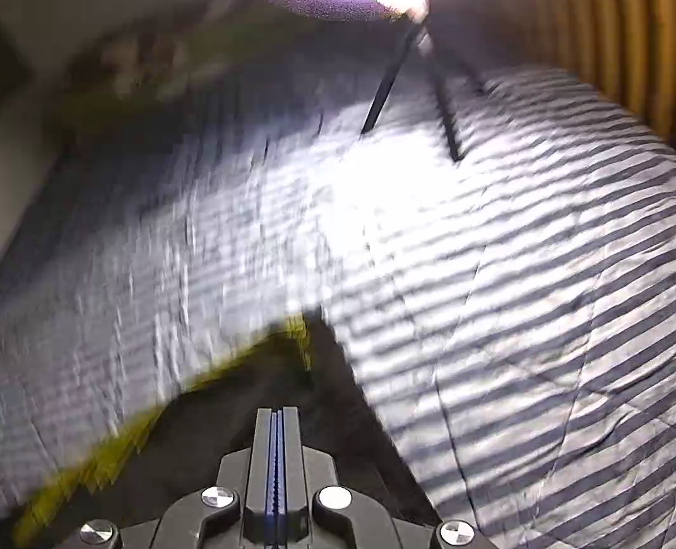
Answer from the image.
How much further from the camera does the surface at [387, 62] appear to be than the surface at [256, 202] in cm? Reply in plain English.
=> Measured from the camera, the surface at [387, 62] sits behind the surface at [256, 202] by 18.4 cm.
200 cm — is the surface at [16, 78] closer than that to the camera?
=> Yes
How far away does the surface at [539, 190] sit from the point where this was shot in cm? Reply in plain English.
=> The surface at [539, 190] has a depth from the camera of 35.3 cm.
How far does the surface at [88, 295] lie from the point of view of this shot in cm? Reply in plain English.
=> The surface at [88, 295] is at a depth of 49.3 cm.
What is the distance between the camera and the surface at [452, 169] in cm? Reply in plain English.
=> The camera is separated from the surface at [452, 169] by 41.1 cm.
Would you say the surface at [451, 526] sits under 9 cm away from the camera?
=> Yes
